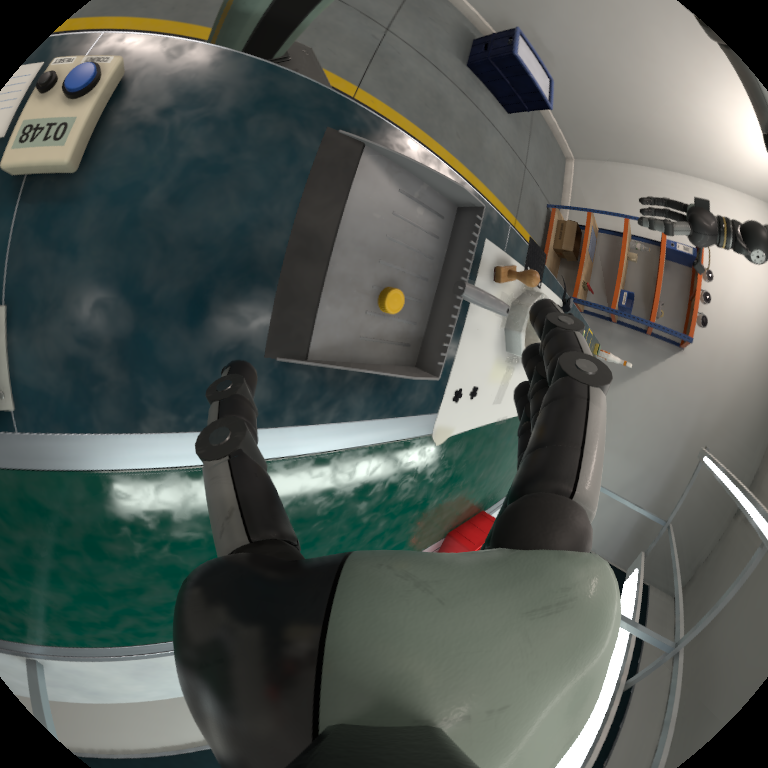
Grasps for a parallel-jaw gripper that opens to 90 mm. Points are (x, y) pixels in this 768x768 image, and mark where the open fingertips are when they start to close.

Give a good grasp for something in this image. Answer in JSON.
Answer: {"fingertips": [[383, 321], [393, 278]]}

